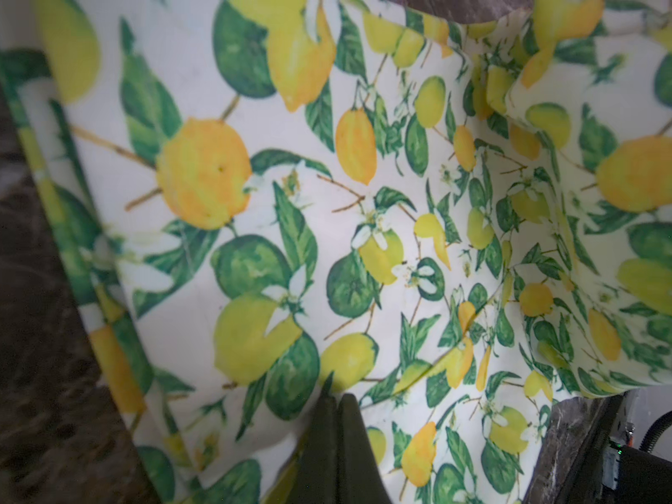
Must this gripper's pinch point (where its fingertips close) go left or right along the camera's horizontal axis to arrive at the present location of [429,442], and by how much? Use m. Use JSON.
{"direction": "right", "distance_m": 0.041}

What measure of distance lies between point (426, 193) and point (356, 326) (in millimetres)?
63

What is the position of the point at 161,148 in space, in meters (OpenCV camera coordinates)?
(-0.037, -0.021, 0.060)

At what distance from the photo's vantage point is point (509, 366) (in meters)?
0.166

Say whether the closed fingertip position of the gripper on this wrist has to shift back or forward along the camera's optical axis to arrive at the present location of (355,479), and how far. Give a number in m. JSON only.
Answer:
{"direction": "back", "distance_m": 0.033}

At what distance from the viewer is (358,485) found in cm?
6.1

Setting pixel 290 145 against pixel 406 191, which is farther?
pixel 406 191

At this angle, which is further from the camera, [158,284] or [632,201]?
[632,201]

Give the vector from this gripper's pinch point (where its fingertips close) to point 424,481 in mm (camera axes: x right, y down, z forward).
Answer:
(38, 41, 24)

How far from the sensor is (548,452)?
0.227 meters

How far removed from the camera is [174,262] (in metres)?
0.063

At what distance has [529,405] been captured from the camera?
171 millimetres

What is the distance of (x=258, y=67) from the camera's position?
0.238 ft

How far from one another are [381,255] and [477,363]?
0.088m

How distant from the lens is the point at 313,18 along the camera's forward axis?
0.081 metres

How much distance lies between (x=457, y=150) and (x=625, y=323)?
0.335ft

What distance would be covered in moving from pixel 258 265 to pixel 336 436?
0.049 metres

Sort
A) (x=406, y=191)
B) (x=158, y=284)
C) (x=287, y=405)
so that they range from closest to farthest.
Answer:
(x=158, y=284)
(x=287, y=405)
(x=406, y=191)

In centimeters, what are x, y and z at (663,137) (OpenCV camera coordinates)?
(9.6, -3.2, 8.3)

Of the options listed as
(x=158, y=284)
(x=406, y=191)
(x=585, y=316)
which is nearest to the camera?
(x=158, y=284)

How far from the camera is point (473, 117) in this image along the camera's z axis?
0.457ft

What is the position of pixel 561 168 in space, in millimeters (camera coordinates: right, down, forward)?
(92, -32, 115)

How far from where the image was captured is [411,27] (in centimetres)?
11.2

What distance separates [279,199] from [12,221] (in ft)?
0.178

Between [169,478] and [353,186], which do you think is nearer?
[169,478]

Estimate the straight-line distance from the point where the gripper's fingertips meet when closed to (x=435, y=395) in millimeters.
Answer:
54
